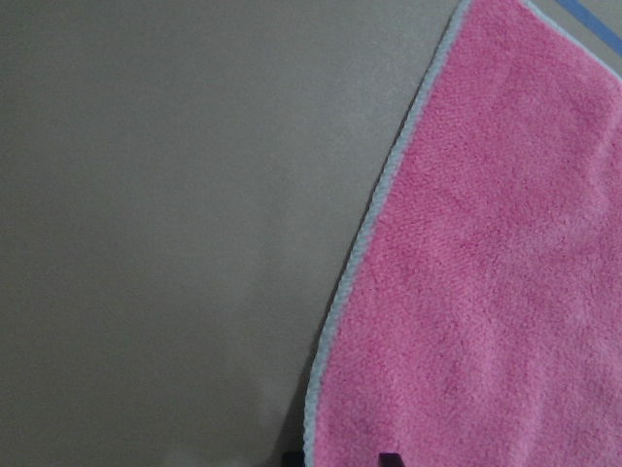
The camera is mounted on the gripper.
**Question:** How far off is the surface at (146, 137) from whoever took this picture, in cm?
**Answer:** 14.9 centimetres

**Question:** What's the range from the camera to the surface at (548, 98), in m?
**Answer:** 0.216 metres

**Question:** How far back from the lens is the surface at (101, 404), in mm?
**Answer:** 136 millimetres

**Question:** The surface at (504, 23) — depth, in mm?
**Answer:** 213 millimetres

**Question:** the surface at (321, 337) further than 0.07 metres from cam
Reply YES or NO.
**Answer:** YES

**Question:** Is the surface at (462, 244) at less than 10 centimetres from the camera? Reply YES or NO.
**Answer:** NO

